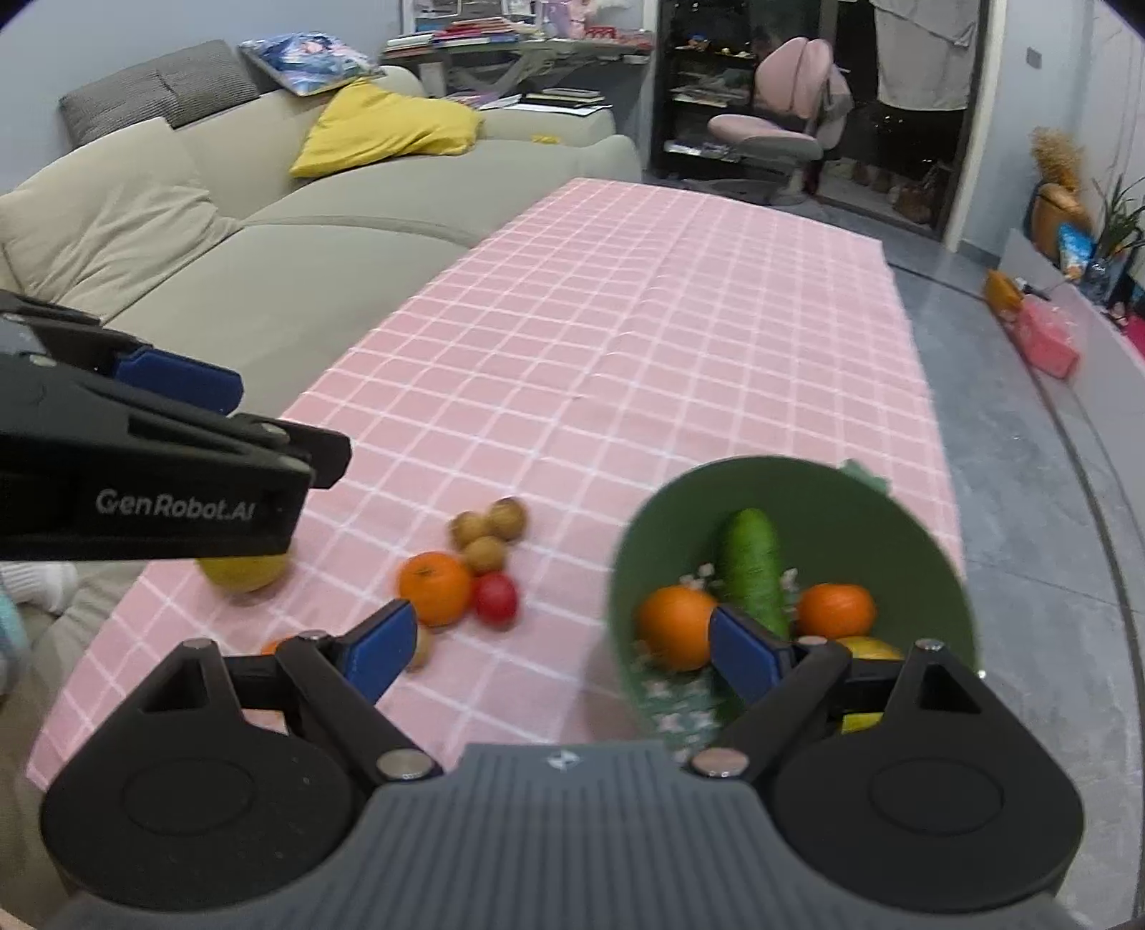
If image x increased to the left instead, would the x of the yellow fruit at [243, 572] minus the x of the red fruit at [497, 597] be positive or negative?
Answer:
positive
Measuring x from the photo's centre, increasing to the right, is the yellow fruit at [243, 572]'s horizontal error negative or positive?
Answer:
negative
